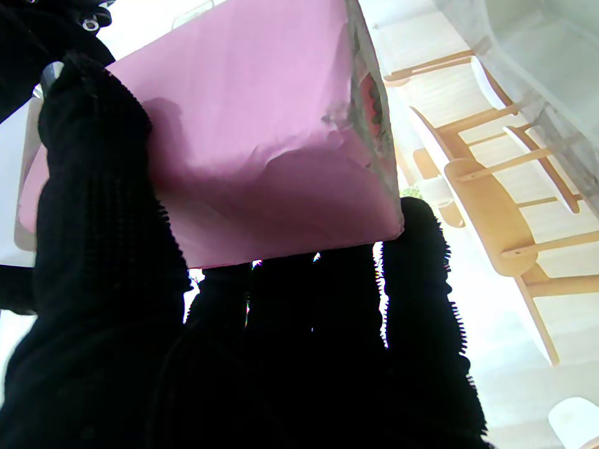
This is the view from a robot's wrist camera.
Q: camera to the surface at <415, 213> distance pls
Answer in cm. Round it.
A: about 12 centimeters
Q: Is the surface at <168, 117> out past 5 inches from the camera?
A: no
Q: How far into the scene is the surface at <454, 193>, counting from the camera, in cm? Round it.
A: about 46 centimeters
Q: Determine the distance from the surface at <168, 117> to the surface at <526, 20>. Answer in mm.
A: about 360 millimeters
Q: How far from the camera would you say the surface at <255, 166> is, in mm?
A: about 76 millimeters
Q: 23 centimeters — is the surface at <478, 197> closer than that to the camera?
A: no
